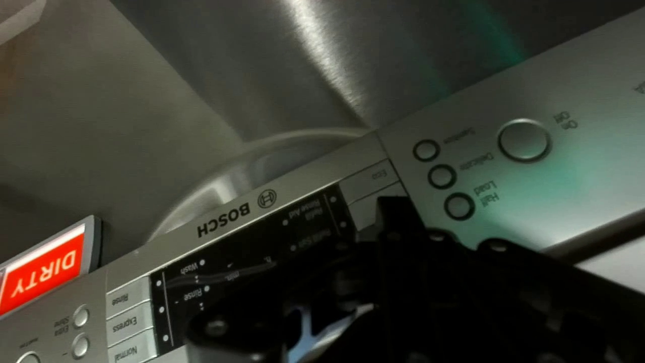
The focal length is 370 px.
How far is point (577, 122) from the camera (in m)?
0.171
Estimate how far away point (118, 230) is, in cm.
26.4
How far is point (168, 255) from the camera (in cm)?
21.1
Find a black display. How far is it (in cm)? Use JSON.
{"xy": [193, 281], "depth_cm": 20.0}
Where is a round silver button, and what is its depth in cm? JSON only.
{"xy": [426, 149], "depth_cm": 18.7}
